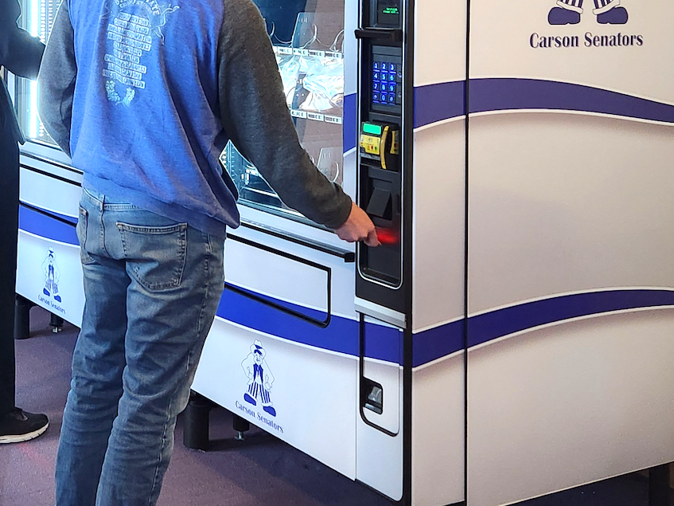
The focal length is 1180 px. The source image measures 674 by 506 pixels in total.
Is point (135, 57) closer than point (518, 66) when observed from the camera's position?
Yes

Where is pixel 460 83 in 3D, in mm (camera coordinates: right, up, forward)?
(255, 352, 2456)

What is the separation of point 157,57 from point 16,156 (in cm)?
134

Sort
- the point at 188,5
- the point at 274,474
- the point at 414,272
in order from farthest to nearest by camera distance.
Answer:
the point at 274,474, the point at 414,272, the point at 188,5

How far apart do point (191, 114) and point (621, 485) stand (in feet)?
5.72

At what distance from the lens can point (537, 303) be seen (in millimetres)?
2680

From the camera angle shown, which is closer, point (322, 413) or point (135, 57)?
point (135, 57)

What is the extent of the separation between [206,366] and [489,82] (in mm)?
1197

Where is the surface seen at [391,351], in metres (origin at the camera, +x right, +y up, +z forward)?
(0.12, -0.21, 2.54)

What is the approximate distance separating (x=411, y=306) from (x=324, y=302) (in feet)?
0.99

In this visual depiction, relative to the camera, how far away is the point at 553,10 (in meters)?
2.58

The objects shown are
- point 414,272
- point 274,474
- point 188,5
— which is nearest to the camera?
point 188,5

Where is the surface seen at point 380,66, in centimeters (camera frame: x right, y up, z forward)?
(9, 39, 245)

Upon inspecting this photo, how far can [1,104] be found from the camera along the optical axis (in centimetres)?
324

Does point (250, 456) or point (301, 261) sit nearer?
point (301, 261)

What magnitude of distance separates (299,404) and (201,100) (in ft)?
3.30

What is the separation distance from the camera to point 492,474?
268 cm

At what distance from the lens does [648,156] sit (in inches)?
110

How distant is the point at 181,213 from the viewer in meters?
2.15

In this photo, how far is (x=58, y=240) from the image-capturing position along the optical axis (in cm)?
386

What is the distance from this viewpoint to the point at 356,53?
249 cm

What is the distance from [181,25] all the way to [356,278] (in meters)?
0.78

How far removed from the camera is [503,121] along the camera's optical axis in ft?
8.34
